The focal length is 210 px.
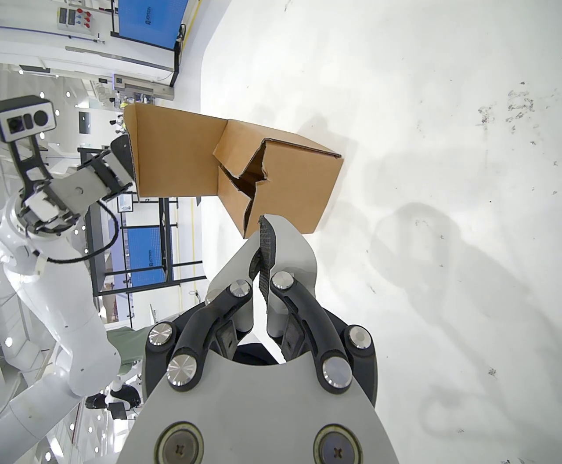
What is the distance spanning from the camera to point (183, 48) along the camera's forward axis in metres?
3.361

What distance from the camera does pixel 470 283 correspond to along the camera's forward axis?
112 millimetres

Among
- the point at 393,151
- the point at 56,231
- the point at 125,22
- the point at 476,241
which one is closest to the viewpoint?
the point at 476,241

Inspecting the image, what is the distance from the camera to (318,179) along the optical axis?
0.181 meters

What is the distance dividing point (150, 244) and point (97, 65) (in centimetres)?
314.8

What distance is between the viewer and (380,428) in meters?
0.047

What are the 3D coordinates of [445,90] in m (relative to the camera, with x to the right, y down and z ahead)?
(0.106, -0.081, 0.115)

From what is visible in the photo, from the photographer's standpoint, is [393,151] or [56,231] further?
[56,231]

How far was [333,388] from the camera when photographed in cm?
5.2

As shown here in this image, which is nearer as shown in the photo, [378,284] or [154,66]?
[378,284]

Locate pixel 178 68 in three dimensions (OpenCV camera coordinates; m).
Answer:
(-1.666, -2.861, 3.721)

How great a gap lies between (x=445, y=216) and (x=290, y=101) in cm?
20.2

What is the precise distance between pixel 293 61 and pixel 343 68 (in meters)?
0.083

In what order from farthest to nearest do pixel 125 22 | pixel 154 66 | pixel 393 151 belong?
pixel 154 66
pixel 125 22
pixel 393 151

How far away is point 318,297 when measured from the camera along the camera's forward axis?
0.727ft

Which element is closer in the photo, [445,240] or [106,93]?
[445,240]

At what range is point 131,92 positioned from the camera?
3955mm

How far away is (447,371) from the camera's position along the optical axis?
0.122 meters

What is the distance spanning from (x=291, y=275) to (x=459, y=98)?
0.457 feet

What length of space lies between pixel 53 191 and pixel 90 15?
16.004ft

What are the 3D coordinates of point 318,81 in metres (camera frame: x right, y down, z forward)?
(0.048, -0.142, 0.202)

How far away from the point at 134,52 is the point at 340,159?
4.885 m

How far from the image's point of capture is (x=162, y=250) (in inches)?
57.28
